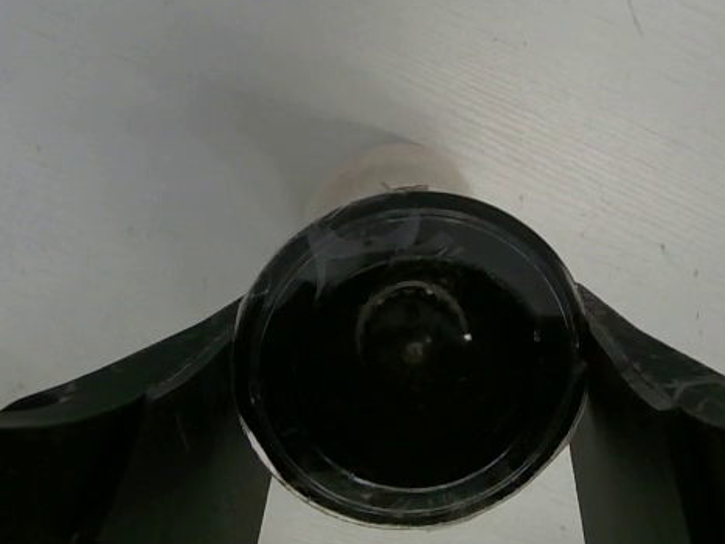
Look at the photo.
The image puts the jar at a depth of 4 in.
